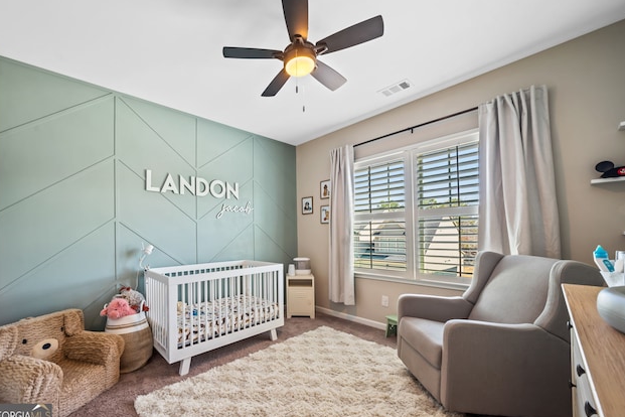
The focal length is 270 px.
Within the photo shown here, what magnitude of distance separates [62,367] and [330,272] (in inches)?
100

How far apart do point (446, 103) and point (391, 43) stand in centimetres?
97

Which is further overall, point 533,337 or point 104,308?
point 104,308

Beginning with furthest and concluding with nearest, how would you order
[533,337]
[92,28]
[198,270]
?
[198,270], [92,28], [533,337]

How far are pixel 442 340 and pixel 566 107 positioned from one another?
1891mm

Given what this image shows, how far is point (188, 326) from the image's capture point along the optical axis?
7.13 ft

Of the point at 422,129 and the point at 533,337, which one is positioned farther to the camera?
the point at 422,129

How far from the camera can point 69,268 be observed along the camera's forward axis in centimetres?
223

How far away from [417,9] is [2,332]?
3.30 metres

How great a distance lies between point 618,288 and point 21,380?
269 cm

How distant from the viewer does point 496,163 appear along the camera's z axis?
2.22 meters

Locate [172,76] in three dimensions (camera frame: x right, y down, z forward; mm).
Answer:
(-1214, -1143, 2311)

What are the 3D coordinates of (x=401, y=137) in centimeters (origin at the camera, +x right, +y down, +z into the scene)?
(97, -78, 295)

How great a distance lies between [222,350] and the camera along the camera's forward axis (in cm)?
250

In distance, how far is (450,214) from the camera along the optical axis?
2566mm

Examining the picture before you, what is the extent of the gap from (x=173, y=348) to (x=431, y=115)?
3088mm

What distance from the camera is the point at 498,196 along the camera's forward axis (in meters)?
2.19

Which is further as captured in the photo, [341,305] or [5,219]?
[341,305]

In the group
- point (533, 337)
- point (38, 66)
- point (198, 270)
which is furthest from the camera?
point (198, 270)

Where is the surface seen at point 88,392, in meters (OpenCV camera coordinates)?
(-1.46, 1.20, 1.72)

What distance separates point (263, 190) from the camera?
3.75 metres

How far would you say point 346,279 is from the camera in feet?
10.7

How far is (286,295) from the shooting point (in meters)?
3.67
